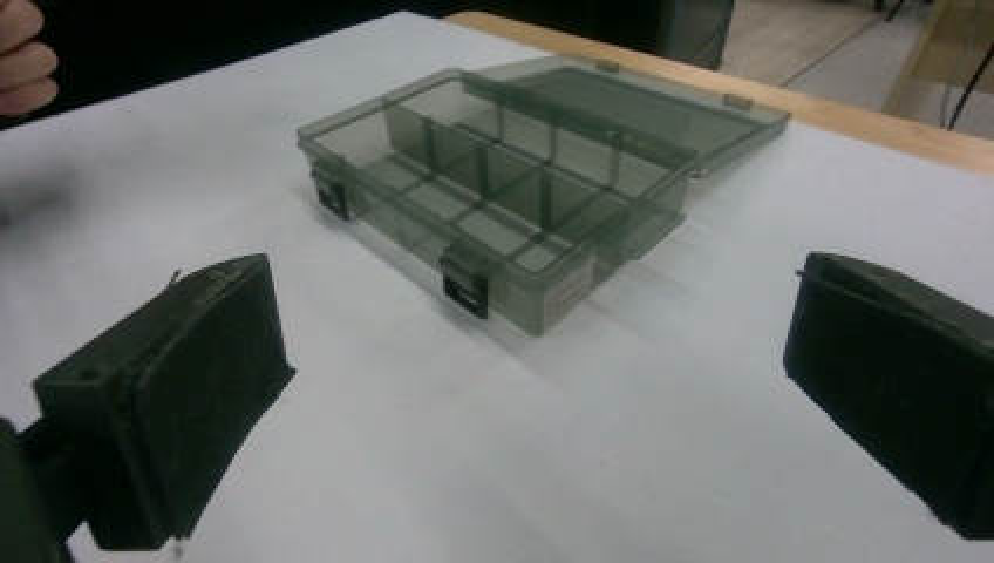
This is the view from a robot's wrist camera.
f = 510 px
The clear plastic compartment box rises four centimetres from the table.
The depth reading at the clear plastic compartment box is twenty-nine centimetres.
